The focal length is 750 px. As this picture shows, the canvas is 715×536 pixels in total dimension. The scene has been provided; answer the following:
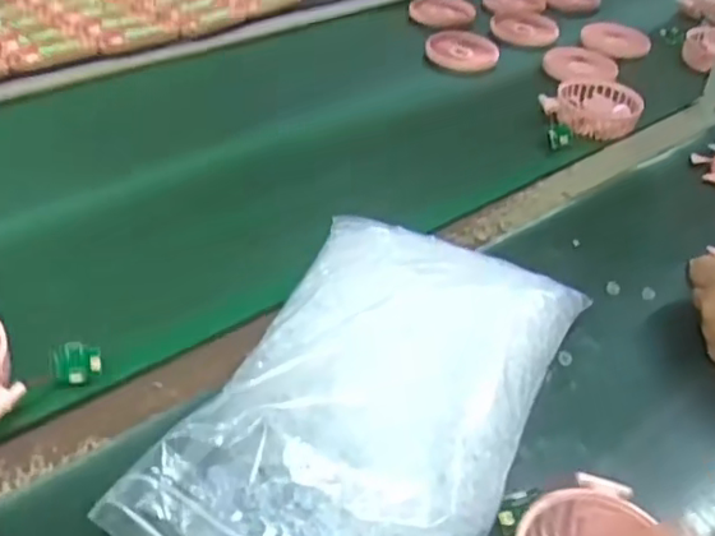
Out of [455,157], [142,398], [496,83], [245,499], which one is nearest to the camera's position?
[245,499]

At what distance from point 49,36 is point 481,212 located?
0.55 meters

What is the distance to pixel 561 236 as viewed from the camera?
0.66 m

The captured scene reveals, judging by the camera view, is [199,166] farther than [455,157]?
No

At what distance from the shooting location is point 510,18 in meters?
1.07

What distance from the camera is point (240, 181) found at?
64.6 centimetres

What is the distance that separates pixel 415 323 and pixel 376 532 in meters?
0.13

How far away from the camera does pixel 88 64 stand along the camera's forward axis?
2.777 feet

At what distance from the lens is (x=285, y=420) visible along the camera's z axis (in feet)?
1.46

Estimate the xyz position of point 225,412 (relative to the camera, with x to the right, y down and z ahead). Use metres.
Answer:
(-0.078, 0.086, 0.444)

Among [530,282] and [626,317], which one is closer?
[530,282]

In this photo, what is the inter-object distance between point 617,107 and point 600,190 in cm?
16.8

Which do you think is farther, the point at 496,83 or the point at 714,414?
the point at 496,83

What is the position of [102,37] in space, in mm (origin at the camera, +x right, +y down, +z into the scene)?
(-298, -269, 874)

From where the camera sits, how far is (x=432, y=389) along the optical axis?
0.44 meters

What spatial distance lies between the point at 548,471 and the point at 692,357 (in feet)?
0.56

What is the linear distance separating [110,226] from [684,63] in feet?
2.62

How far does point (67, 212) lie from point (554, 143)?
0.48 meters

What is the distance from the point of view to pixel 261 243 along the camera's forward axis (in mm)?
608

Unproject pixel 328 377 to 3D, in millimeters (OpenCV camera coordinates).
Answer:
(-17, 65, 448)

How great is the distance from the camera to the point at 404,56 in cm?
93.9

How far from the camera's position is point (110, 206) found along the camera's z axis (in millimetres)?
643

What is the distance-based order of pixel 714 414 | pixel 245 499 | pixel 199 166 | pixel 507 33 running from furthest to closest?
1. pixel 507 33
2. pixel 199 166
3. pixel 714 414
4. pixel 245 499
